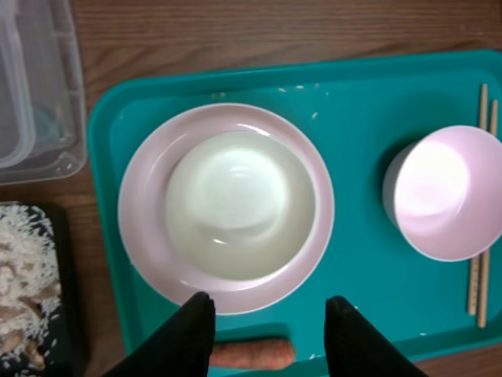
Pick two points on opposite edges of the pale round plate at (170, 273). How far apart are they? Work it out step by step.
Actual size ≈ 18.6 cm
Opposite edges: (123, 183), (329, 232)
Size in pixels = √((329 - 123)² + (232 - 183)²) = 212 px
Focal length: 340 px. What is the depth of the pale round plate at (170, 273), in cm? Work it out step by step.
Depth = focal length · actual size / size in pixels = 340 · 18.6 / 212 = 29.8 cm
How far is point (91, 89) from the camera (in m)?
0.289
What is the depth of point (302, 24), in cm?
31.0
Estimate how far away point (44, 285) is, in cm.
29.7
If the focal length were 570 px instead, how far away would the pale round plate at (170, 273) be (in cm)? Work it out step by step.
Depth = focal length · actual size / size in pixels = 570 · 18.6 / 212 = 50.0 cm
